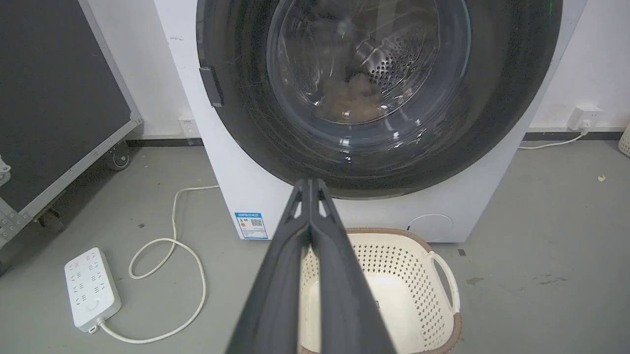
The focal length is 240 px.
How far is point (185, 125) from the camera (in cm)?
108.2
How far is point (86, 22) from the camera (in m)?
0.801
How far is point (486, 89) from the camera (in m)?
0.342
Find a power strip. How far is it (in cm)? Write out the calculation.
Location: (95, 300)
Edge pixels: (69, 298), (114, 283)
Span in the image = √((114 - 69)² + (298 - 283)²) = 47 px
Real span ≈ 11.3 cm
Distance = focal length × real span / span in the image = 240 × 11.3 / 47 = 57.7 cm
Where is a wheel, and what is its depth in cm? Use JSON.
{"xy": [51, 222], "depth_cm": 75.2}
